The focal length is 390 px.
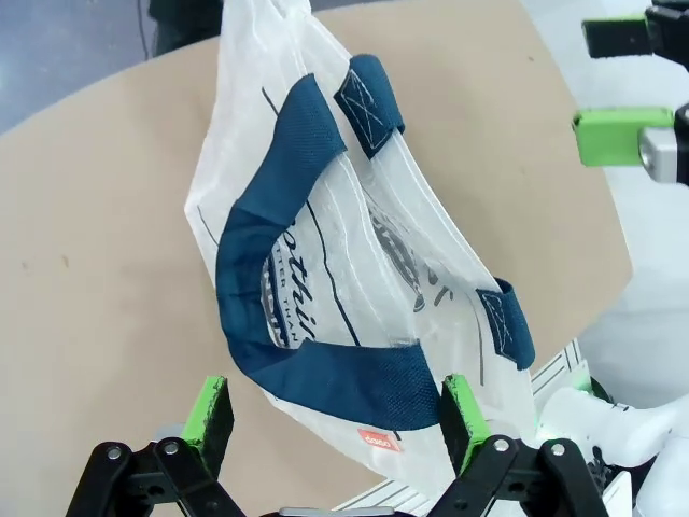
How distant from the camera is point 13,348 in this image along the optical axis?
1.053 ft

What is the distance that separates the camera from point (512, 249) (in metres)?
0.55

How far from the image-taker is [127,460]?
0.09 metres

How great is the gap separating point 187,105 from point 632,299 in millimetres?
1077

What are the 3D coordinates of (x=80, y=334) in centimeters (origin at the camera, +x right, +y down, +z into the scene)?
(-27.3, 7.2, 35.2)

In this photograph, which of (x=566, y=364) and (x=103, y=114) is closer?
(x=103, y=114)

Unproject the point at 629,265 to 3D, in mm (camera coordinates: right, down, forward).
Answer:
(640, -3, 684)

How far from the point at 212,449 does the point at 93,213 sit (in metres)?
0.35

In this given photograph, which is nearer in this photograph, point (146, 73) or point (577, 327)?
point (146, 73)

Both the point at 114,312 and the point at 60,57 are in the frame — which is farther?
the point at 60,57

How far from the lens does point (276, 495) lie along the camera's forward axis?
0.42m

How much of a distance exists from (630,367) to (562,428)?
44.5 cm

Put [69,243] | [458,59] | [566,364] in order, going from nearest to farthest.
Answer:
[69,243]
[458,59]
[566,364]

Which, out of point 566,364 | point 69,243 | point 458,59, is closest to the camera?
point 69,243

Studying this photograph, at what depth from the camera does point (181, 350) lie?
390 millimetres

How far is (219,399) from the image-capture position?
128 millimetres

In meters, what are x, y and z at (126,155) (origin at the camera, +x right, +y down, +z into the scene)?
(-0.231, -0.123, 0.377)

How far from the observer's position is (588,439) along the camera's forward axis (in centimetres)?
61.0

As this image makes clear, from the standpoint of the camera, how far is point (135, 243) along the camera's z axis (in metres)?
0.38

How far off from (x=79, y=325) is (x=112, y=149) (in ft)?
0.64

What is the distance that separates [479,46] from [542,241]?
13.55 inches

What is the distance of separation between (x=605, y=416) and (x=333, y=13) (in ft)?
2.81

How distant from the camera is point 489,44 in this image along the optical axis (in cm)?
56.6
